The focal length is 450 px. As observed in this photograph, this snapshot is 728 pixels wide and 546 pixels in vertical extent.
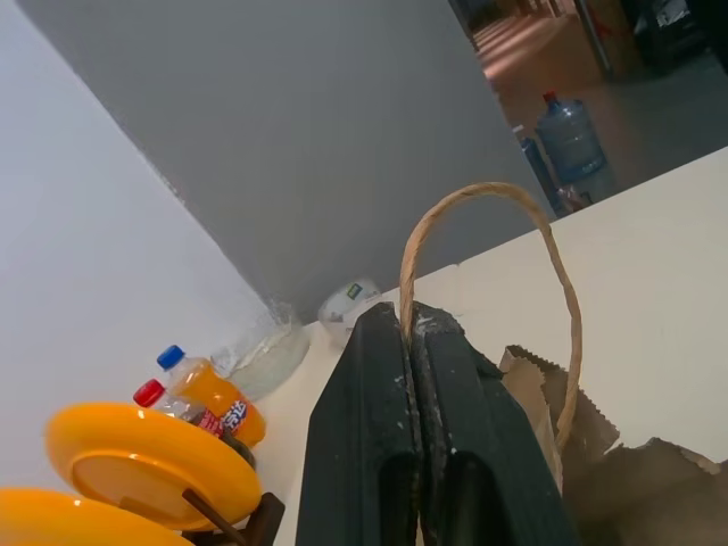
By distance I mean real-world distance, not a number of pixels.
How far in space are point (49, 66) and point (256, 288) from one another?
18.75 inches

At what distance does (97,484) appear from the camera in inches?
15.15

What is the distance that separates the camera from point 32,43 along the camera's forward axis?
0.667 meters

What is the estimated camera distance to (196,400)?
1.631ft

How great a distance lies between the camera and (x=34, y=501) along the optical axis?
10.73 inches

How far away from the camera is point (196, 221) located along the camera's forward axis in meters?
0.802

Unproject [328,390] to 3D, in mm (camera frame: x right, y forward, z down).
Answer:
(-6, 71, 18)

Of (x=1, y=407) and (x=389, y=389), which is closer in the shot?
(x=389, y=389)

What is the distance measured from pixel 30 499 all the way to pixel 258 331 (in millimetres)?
470

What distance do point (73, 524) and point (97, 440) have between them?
8.0 centimetres

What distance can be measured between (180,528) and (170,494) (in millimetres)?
67

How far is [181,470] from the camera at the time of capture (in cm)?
34.5

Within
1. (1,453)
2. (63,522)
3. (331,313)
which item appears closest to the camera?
(63,522)

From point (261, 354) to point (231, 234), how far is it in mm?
271

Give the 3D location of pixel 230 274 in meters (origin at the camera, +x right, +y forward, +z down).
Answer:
(-0.247, 0.824, -0.001)

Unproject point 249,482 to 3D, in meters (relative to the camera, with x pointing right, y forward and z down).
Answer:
(-0.097, 0.375, 0.175)

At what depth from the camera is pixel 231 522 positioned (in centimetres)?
40.1

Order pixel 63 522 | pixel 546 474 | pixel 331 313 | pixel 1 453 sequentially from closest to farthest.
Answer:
pixel 546 474 → pixel 63 522 → pixel 1 453 → pixel 331 313

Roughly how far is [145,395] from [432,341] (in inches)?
17.71

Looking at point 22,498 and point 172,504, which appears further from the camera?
point 172,504

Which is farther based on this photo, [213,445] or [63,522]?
[213,445]

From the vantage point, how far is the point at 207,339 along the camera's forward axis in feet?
2.398

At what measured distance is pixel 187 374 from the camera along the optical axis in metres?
0.508
